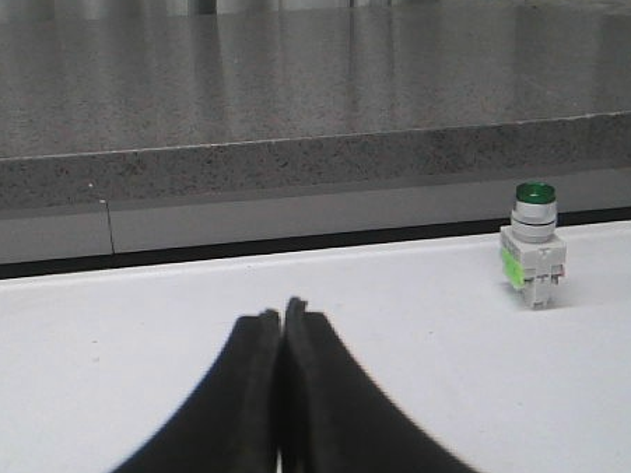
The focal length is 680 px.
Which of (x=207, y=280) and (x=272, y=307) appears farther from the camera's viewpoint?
(x=207, y=280)

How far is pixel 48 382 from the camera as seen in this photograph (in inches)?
16.02

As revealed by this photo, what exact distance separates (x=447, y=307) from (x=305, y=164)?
0.476 ft

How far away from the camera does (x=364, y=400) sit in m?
0.09

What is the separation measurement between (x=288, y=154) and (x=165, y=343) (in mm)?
164

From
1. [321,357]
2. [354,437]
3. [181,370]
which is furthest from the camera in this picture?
[181,370]

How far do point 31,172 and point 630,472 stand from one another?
0.41m

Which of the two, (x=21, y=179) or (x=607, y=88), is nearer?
(x=21, y=179)

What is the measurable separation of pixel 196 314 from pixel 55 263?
13.6 centimetres

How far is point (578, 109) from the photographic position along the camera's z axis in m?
0.55

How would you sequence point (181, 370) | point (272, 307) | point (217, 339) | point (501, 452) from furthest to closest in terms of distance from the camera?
point (272, 307) → point (217, 339) → point (181, 370) → point (501, 452)

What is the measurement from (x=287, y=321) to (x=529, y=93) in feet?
1.74

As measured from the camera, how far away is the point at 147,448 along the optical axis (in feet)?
0.26

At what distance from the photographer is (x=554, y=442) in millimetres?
365

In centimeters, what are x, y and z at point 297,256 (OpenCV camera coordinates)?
(-1.5, 1.6, 54.5)

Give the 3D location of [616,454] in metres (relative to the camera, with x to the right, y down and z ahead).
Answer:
(0.149, 0.107, 0.358)

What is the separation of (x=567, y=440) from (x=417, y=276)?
0.17m

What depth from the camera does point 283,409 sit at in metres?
0.11

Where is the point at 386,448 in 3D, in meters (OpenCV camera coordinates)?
(0.008, 0.023, 0.078)

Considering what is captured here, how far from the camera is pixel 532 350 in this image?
433 mm

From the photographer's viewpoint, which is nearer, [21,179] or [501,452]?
[501,452]

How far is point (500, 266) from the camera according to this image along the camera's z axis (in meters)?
0.53

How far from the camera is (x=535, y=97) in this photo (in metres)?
0.59
